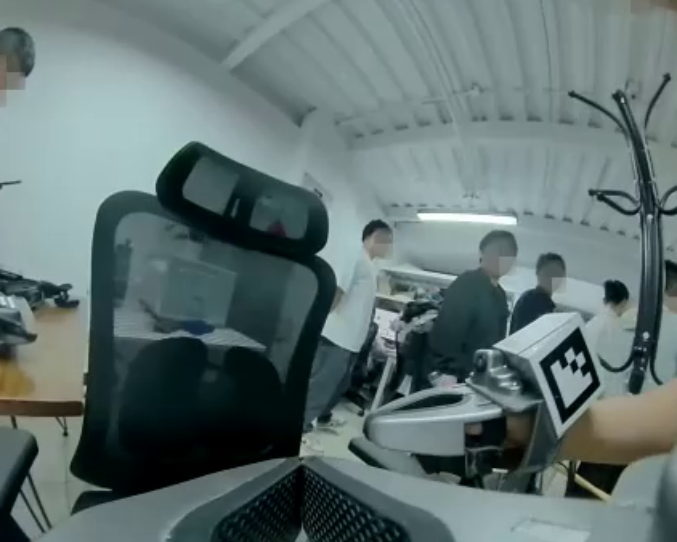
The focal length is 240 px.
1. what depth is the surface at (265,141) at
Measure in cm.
195.6
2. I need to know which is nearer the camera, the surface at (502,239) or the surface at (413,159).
surface at (502,239)
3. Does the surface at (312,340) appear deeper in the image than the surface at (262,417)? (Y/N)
Y
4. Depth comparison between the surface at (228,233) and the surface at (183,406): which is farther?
surface at (228,233)
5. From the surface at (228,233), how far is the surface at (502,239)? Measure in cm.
131.4
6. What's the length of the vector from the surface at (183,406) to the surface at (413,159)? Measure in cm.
298.0
